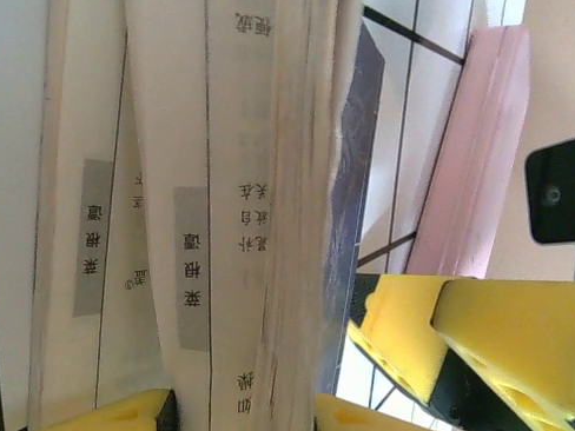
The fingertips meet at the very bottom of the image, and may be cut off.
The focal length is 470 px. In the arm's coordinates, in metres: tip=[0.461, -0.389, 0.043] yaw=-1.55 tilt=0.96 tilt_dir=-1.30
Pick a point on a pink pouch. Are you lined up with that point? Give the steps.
Pink pouch: at (463, 206)
Going straight down, the gripper lands at: (147, 376)
Offset right in the image ≈ 0.217 m
Offset up in the image ≈ 0.011 m
Image right, in the arm's axes = (cos(yaw), sin(yaw)) = (cos(-1.55), sin(-1.55)) = (0.021, -1.000)
Image up, in the arm's axes = (-sin(yaw), cos(yaw)) = (1.000, 0.021)
Move = offset right × image right + offset up × image up = 0.217 × (0.021, -1.000) + 0.011 × (1.000, 0.021) = (0.016, -0.217) m
New position = tip + move = (0.461, -0.389) + (0.016, -0.217) = (0.477, -0.606) m
Length of the move = √(0.016² + (-0.217)²) = 0.218 m
Lined up (within 0.02 m)? 0.218 ≥ 0.02, so no
